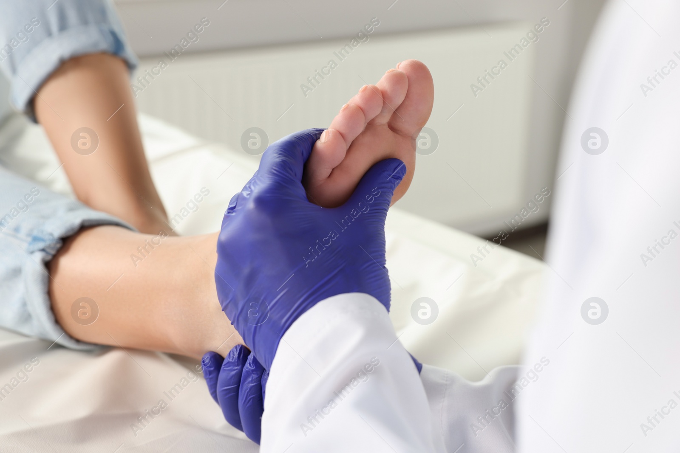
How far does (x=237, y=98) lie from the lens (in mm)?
1501

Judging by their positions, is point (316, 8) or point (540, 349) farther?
point (316, 8)

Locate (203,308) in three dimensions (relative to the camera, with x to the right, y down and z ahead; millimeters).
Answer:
(-135, 81, 542)

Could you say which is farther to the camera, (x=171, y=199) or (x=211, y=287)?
(x=171, y=199)

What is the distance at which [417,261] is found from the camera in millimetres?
712

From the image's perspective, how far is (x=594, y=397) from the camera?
0.70 ft

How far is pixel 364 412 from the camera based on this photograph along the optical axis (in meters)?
0.33

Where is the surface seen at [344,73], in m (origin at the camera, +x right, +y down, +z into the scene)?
(0.01, -0.45, 1.61)

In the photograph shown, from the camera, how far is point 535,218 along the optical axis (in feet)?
7.89

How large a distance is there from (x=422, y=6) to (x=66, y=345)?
1.55 meters

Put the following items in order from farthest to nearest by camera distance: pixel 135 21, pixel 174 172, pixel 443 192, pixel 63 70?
pixel 443 192 > pixel 135 21 > pixel 174 172 > pixel 63 70

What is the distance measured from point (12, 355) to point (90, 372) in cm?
9

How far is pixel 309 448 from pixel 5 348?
39 centimetres

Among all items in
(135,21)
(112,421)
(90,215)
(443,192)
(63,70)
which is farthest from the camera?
(443,192)

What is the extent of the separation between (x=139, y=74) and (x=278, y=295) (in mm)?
1194

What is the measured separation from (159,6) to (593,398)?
4.87 ft

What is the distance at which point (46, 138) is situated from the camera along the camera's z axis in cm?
101

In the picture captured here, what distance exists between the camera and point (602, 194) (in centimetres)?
20

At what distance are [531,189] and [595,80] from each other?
2.25 meters

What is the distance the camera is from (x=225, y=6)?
150 cm

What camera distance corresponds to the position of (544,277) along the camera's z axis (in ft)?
2.18

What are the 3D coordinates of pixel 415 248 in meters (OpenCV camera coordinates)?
(0.10, 0.03, 0.73)

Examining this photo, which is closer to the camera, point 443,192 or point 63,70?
point 63,70
